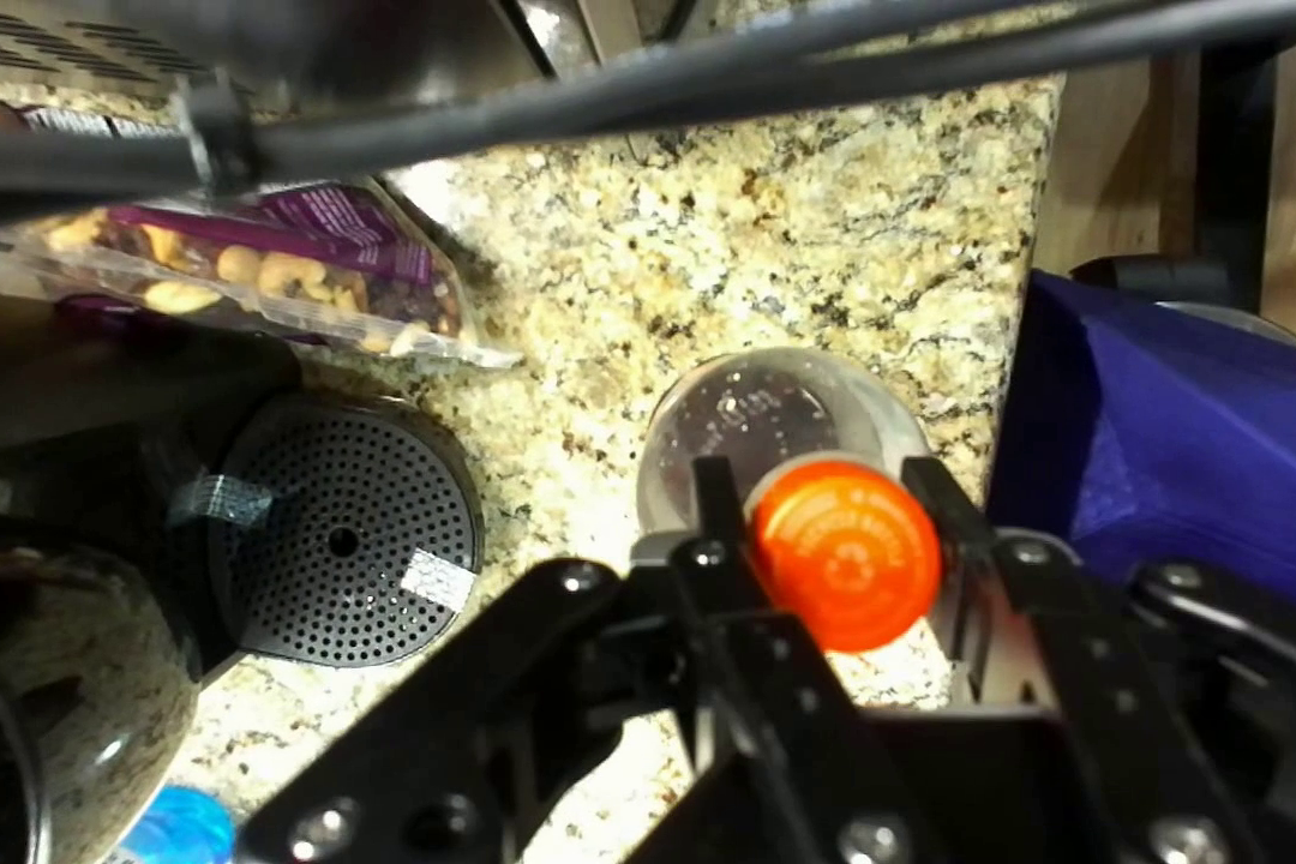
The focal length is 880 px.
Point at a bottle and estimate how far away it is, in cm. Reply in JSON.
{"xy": [810, 472], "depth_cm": 14.9}
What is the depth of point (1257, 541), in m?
0.42
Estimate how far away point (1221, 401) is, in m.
0.34
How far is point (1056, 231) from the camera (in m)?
1.22
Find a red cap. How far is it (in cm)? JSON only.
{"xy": [843, 532], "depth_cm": 14.3}
